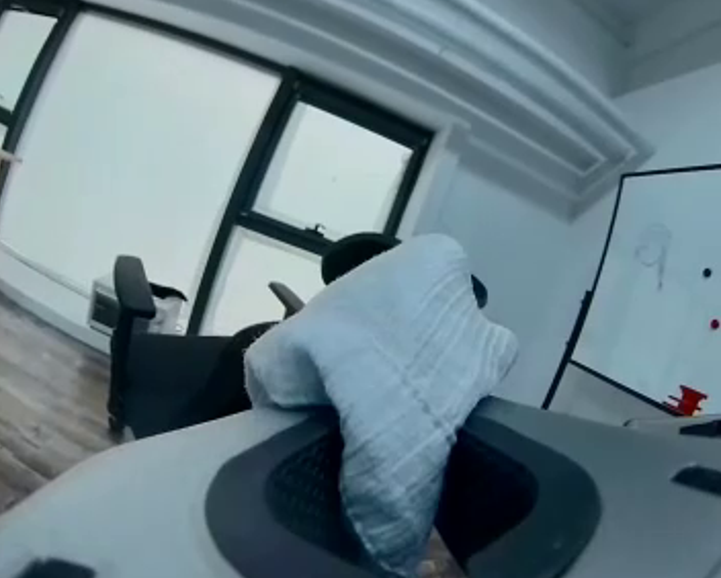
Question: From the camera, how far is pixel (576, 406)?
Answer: It's about 54.1 in away.

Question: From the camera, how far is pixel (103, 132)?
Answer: It's about 54.8 in away.

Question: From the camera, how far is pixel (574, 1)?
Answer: It's about 49.5 in away.

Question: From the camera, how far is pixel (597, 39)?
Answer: It's about 53.0 in away.

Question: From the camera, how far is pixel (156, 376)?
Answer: It's about 31.5 in away.

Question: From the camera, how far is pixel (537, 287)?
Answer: It's about 69.9 in away.

